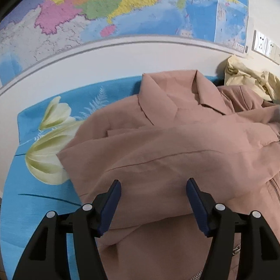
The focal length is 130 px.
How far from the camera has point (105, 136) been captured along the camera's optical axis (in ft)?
0.665

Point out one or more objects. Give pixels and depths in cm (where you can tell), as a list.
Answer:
- wall map (130, 19)
- blue floral sheet (44, 207): 14.5 cm
- pink jacket (174, 150): 13.7 cm

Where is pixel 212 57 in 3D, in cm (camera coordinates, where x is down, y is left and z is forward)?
(-25.1, -20.5, 29.8)

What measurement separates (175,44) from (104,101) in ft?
0.787

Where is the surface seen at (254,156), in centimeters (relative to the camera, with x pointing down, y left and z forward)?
(2.1, -17.2, 14.7)

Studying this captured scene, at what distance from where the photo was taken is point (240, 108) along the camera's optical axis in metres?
0.247

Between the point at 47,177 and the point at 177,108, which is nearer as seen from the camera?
the point at 47,177

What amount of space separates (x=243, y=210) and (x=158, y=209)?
4.56 inches

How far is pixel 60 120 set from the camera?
0.326 m

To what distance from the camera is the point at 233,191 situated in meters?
0.115

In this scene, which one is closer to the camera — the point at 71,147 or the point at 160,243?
the point at 160,243

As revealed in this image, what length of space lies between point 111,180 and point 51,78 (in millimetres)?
331

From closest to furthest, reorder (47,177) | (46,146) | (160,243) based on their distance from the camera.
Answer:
1. (160,243)
2. (47,177)
3. (46,146)

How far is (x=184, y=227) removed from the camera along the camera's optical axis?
4.39 inches

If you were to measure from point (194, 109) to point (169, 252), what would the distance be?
0.855ft

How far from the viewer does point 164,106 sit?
244 mm

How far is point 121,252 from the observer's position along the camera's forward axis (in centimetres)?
10.0

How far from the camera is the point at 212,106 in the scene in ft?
0.861
